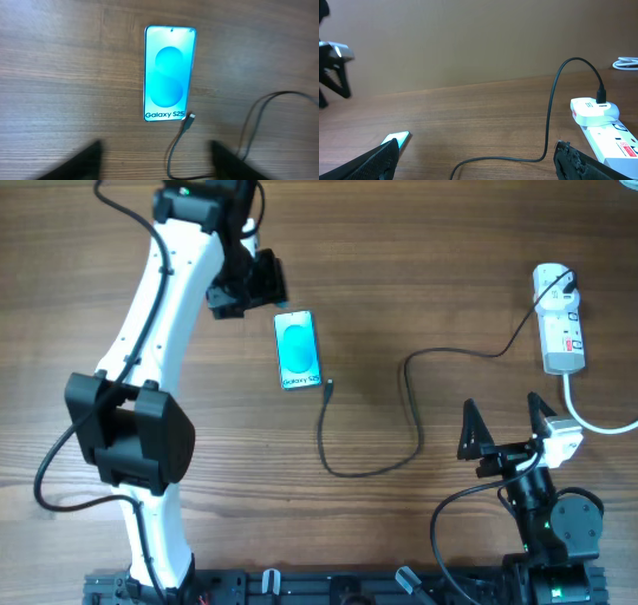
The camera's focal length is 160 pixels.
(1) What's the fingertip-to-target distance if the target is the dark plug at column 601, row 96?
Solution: Roughly 0.336 m
